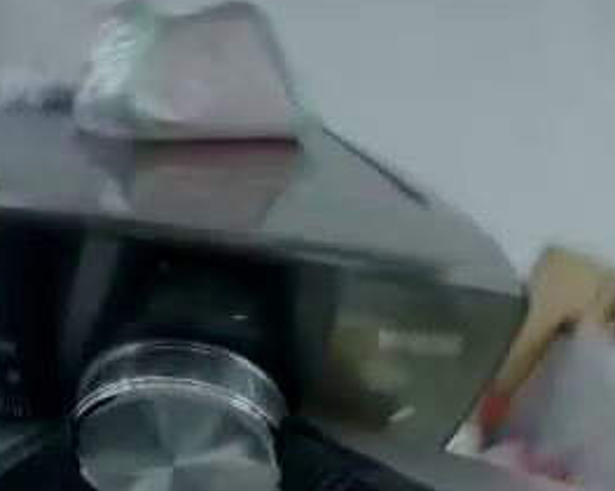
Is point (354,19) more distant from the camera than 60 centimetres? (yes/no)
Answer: Yes
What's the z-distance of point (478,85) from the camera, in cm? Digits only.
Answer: 100.1
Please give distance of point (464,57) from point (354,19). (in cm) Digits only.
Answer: 32.8
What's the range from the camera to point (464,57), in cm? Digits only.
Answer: 96.0
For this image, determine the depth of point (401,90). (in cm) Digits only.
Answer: 97.1
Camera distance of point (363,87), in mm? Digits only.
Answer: 952
